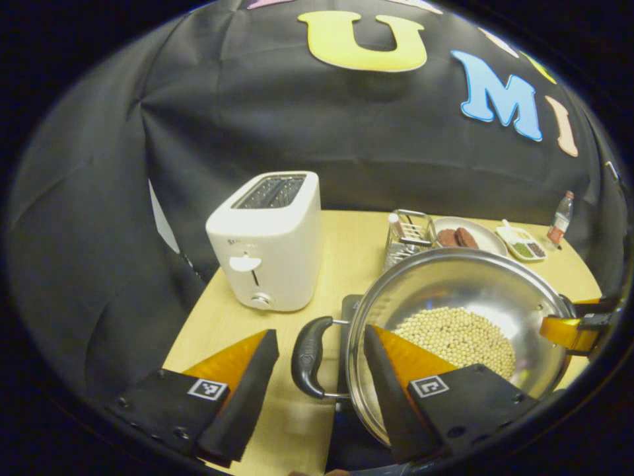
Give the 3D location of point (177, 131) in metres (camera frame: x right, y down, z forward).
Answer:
(-0.395, -0.347, 0.429)

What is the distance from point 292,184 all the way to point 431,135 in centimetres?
42.6

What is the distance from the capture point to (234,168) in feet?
1.735

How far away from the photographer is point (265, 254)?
23.0 centimetres

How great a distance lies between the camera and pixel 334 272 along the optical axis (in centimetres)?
38.7

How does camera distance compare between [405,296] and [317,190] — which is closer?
[405,296]

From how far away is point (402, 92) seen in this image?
1.252ft

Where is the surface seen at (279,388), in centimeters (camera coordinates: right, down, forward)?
(-4.7, 20.9, 19.3)

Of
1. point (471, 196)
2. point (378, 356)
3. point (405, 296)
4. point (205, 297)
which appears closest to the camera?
point (378, 356)

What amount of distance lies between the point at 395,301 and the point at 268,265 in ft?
0.499

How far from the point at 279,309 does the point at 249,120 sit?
1.626ft

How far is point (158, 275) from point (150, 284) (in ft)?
0.161

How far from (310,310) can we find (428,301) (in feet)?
0.574

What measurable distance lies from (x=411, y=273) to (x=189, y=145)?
24.89 inches

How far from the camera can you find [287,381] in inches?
7.95

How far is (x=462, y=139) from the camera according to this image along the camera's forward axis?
0.430 m

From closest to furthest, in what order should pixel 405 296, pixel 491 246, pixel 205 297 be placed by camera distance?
pixel 405 296 → pixel 205 297 → pixel 491 246

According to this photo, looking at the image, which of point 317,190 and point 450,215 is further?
point 450,215

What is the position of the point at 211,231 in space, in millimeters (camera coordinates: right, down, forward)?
(-122, -9, 222)

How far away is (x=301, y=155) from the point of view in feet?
1.676

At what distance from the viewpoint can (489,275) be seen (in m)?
0.208

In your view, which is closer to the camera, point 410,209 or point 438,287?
point 438,287

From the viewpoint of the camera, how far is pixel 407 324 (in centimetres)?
20.9
